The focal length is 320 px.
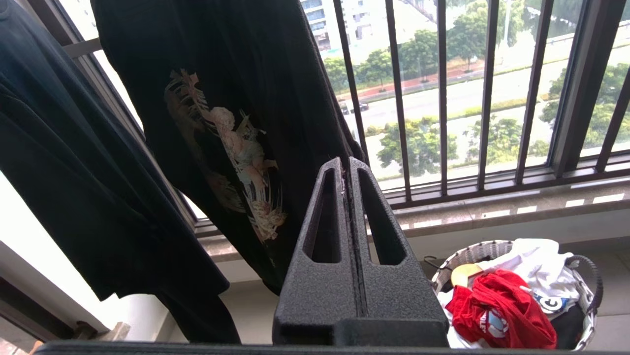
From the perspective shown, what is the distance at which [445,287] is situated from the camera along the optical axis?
0.95 metres

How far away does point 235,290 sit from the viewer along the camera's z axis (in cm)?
154.7

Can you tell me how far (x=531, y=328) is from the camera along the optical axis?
62.5cm

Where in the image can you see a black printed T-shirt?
[236, 138]

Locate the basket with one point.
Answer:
[467,252]

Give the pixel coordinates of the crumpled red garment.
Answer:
(502, 308)
